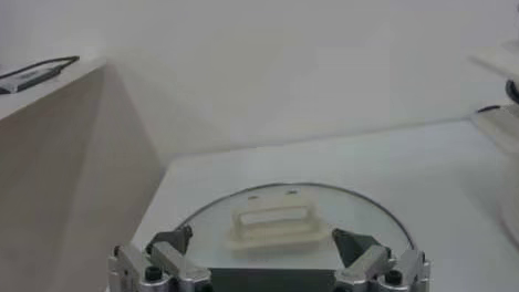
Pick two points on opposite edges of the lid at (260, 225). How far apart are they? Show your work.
True span ≈ 26.7 cm
Opposite edges: (183, 224), (404, 228)
Apparent span = √((404 - 183)² + (228 - 224)²) = 221 px
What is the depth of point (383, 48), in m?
0.580
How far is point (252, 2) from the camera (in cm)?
56.7
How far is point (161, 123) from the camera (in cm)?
65.6
